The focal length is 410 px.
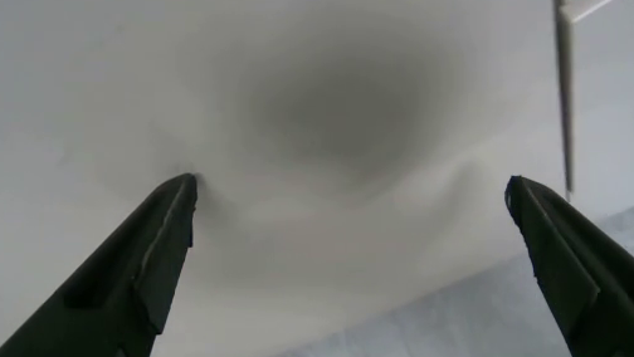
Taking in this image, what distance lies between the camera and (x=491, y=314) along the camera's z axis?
0.589m

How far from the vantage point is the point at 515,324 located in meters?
0.569

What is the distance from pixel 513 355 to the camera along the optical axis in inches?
22.01

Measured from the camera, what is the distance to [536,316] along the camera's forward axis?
1.826 feet
